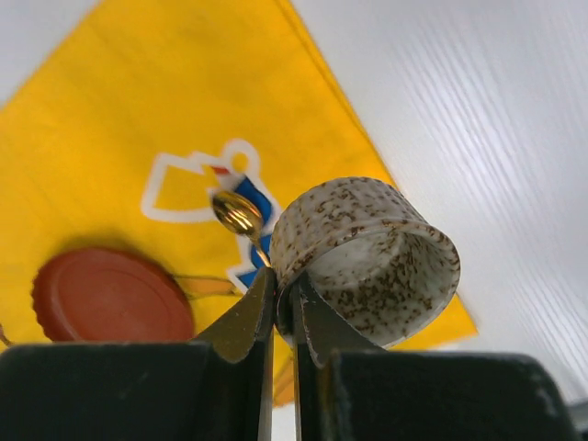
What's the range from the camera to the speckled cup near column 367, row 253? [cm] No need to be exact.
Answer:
16 cm.
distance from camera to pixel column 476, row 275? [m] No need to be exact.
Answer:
0.30 m.
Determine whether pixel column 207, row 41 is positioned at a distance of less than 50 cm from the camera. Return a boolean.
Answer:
True
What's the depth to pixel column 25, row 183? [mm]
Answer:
321 mm.
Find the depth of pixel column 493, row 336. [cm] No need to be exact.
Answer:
32 cm.
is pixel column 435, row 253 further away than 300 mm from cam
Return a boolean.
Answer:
False
